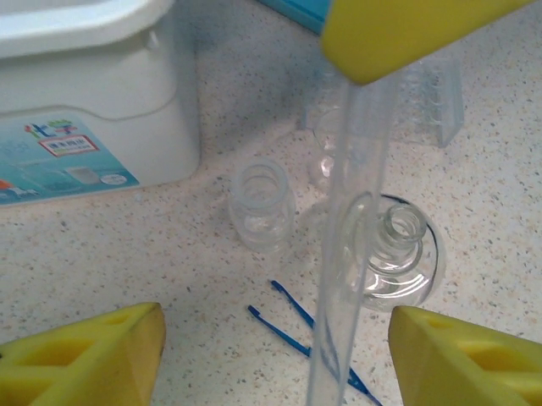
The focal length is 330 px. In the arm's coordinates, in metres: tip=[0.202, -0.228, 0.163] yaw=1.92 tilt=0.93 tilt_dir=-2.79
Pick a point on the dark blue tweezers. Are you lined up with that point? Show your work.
Dark blue tweezers: pixel (291, 341)
Where the gripper would land if it went straight down: (275, 347)
Gap right in the picture: about 0.011 m
Gap up in the picture: about 0.003 m
Picture right, in the arm's axes = (cos(yaw), sin(yaw)) = (cos(1.92), sin(1.92)) = (-0.342, 0.940)
Picture up, in the arm's axes = (-sin(yaw), cos(yaw)) = (-0.940, -0.342)
Move = gap right * picture right + gap up * picture up = 0.011 * (-0.342, 0.940) + 0.003 * (-0.940, -0.342) = (-0.007, 0.009) m
Goal = tip + move = (0.202, -0.228) + (-0.007, 0.009) = (0.195, -0.219) m
Length of the move = sqrt((-0.007)^2 + 0.009^2) = 0.011 m
Lined up (within 0.02 m)? 0.011 < 0.02, so yes
